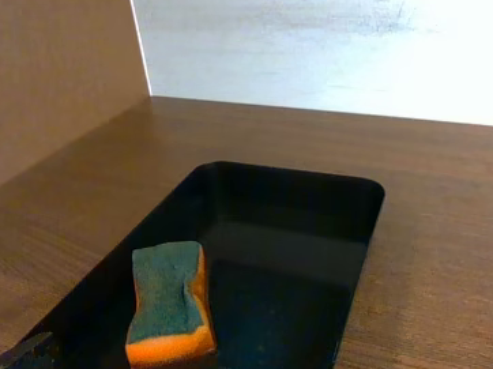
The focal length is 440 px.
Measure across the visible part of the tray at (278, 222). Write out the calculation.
True size ≈ 18.5 cm
Edge pixels: (99, 263), (341, 335)
Size in pixels = √((341 - 99)² + (335 - 263)²) = 252 px
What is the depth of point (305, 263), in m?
0.373
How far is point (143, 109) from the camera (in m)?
0.715
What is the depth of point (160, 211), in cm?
38.0
